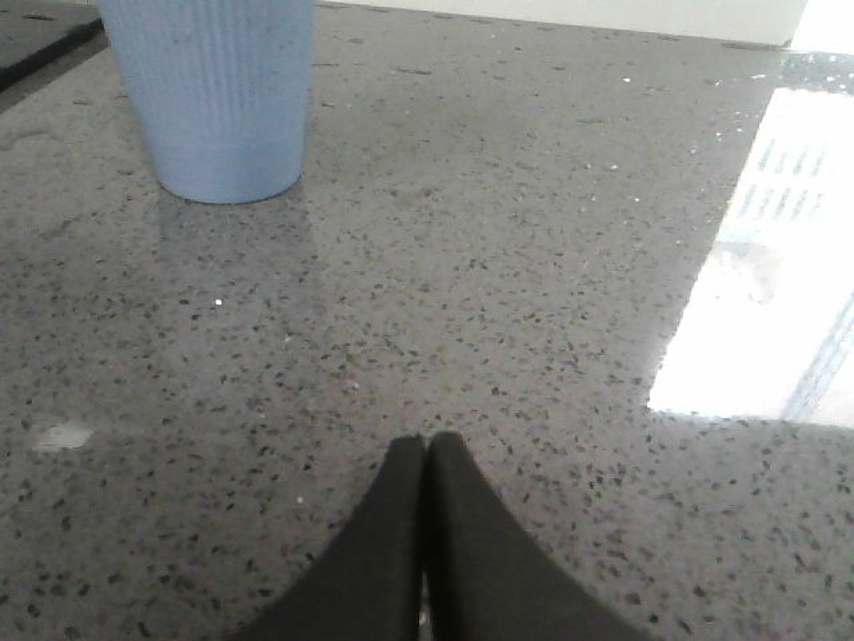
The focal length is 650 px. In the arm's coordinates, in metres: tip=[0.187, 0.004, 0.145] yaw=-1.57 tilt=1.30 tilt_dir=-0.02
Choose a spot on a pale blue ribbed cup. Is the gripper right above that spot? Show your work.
Pale blue ribbed cup: pixel (212, 94)
Going straight down, the gripper lands at: (429, 583)
Error right in the image ≈ -0.070 m
Error up in the image ≈ 0.141 m
Image right, in the arm's axes = (cos(yaw), sin(yaw)) = (cos(-1.57), sin(-1.57)) = (0.001, -1.000)
Image up, in the arm's axes = (-sin(yaw), cos(yaw)) = (1.000, 0.001)
Move = error right × image right + error up × image up = -0.070 × (0.001, -1.000) + 0.141 × (1.000, 0.001) = (0.141, 0.070) m
New position = tip + move = (0.187, 0.004) + (0.141, 0.070) = (0.328, 0.074) m
Length of the move = √(0.141² + 0.070²) = 0.157 m
Lined up (within 0.02 m)? 0.157 ≥ 0.02, so no
